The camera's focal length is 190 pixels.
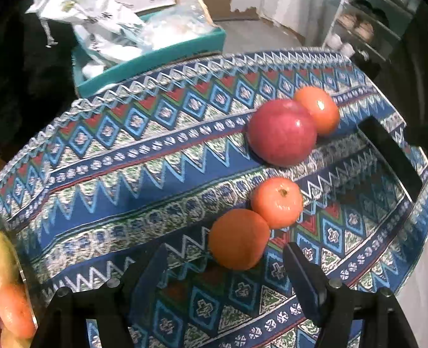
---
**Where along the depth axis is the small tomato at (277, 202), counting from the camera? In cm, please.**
14.2 centimetres

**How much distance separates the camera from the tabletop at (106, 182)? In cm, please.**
16.9 centimetres

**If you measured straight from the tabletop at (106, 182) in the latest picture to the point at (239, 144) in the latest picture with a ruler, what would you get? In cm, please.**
14.7 centimetres

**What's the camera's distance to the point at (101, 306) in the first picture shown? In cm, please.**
5.2 centimetres

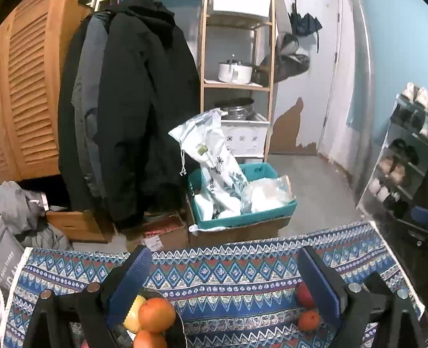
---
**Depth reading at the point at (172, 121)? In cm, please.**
58.2 centimetres

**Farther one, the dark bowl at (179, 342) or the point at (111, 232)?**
the point at (111, 232)

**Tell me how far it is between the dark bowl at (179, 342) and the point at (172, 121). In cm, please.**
57.5 centimetres

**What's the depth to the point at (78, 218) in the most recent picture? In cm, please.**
72.2 centimetres

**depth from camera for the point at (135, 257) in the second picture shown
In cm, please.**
9.0 centimetres

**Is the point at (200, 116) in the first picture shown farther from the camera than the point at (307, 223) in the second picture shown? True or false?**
false

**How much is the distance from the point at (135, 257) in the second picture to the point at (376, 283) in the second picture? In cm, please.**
56.9 centimetres

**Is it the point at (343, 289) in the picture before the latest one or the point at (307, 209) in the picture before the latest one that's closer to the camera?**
the point at (343, 289) in the picture before the latest one

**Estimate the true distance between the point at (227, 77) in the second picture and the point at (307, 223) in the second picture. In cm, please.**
90.5 centimetres

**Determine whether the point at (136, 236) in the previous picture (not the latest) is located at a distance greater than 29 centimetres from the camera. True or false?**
false

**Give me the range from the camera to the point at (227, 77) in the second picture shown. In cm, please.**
73.9 centimetres

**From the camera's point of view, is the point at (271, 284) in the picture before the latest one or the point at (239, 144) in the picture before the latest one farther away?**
the point at (239, 144) in the picture before the latest one

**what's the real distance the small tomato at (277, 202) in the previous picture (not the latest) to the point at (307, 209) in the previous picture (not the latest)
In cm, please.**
6.5 centimetres

